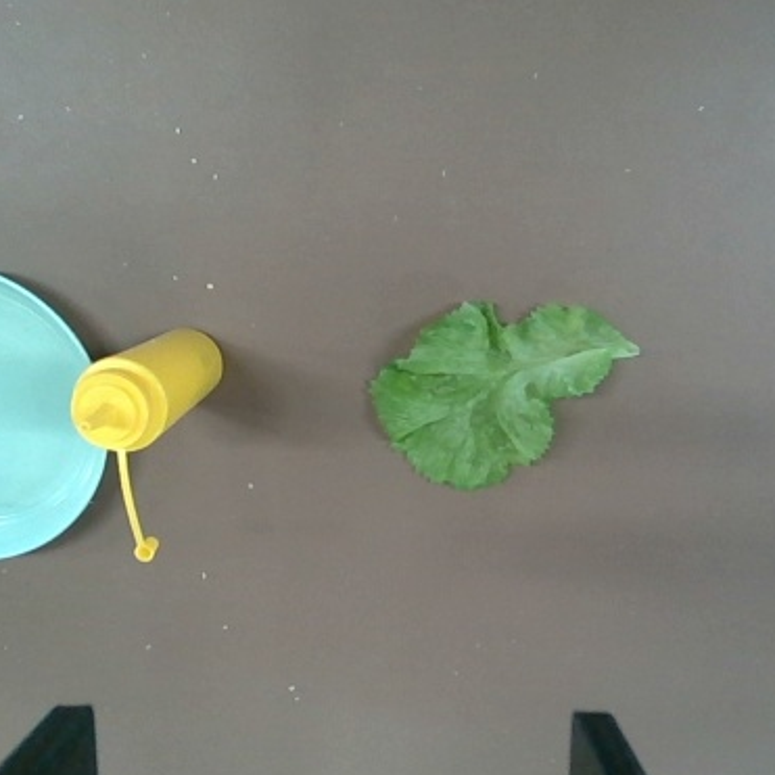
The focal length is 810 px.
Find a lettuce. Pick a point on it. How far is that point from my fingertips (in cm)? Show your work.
Where the fingertips would meet: pixel (340, 730), depth ≈ 16.4 cm
Lettuce: pixel (494, 393), depth ≈ 52.5 cm
Forward = object depth − fingertip depth = 52.5 − 16.4 = 36.1 cm
Right of the fingertips ≈ 7.5 cm
Down from the fingertips ≈ -8.7 cm
Total distance = √(forward² + right² + down²) = √(36.1² + 7.5² + (-8.7)²) = 37.9 cm
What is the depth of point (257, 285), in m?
0.518
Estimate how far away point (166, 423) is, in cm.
41.4
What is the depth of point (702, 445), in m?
0.542
